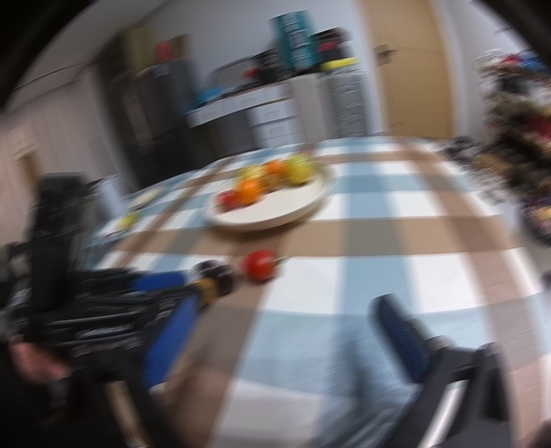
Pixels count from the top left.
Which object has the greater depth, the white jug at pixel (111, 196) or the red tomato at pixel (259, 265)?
white jug

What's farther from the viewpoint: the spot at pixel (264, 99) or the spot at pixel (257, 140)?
spot at pixel (257, 140)

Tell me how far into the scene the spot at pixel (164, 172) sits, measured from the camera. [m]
2.72

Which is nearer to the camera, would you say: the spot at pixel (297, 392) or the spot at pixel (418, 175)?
spot at pixel (297, 392)

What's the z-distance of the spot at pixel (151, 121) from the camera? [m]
2.26

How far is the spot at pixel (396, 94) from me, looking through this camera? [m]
2.09

